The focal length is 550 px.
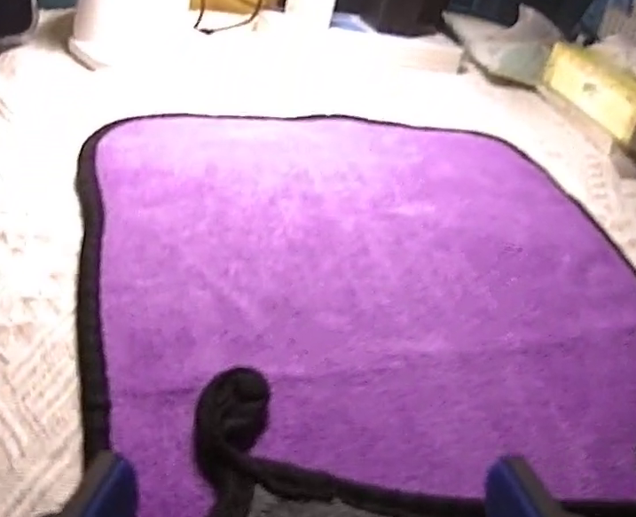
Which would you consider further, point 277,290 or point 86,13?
point 86,13

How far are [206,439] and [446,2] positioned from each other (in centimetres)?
63.7

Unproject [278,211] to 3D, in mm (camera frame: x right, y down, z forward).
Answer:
(-19, -22, 258)

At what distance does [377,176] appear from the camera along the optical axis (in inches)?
12.05

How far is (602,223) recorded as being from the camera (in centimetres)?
34.3

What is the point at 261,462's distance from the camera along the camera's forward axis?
0.489 feet

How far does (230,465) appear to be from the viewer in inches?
5.74

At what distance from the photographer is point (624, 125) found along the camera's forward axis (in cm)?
41.0

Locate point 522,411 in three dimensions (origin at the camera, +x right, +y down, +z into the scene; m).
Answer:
(0.080, 0.058, 0.195)

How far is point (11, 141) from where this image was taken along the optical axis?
265 millimetres

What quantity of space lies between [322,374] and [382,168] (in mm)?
160

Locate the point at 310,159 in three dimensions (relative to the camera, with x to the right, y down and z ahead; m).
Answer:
(-0.004, -0.056, 0.305)

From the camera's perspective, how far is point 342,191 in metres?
0.284

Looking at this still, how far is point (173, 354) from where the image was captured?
0.595ft

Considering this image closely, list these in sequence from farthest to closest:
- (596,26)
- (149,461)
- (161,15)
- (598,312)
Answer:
(596,26), (161,15), (598,312), (149,461)

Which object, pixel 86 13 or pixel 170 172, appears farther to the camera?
pixel 86 13

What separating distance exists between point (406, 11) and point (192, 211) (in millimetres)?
339

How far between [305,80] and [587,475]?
33.2 centimetres

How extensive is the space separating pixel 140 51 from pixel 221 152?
157mm

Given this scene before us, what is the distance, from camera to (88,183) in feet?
0.809

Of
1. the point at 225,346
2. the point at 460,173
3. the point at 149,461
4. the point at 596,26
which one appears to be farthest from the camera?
the point at 596,26

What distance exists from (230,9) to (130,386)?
1.355ft

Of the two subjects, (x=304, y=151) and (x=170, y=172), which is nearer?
(x=170, y=172)
